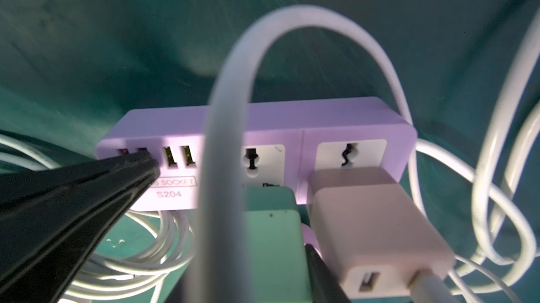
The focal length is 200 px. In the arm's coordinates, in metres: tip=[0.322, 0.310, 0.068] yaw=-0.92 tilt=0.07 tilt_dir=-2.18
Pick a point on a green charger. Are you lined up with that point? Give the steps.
Green charger: pixel (279, 263)
Spot straight below the gripper: (257, 173)
Offset right in the picture: about 0.005 m
Offset up in the picture: about 0.021 m (measured in the arm's xy plane; from this camera angle, the point appears below the landing spot)
Picture right, in the arm's axes = (cos(yaw), sin(yaw)) = (cos(-0.92), sin(-0.92)) = (0.606, -0.796)
Picture up, in the arm's axes = (-sin(yaw), cos(yaw)) = (0.796, 0.606)
Move = offset right * picture right + offset up * picture up = 0.005 * (0.606, -0.796) + 0.021 * (0.796, 0.606) = (0.020, 0.009) m
New position = tip + move = (0.322, 0.310) + (0.020, 0.009) = (0.342, 0.319) m
Length of the move = sqrt(0.020^2 + 0.009^2) = 0.022 m
Lined up (within 0.02 m)? 0.022 >= 0.02, so no
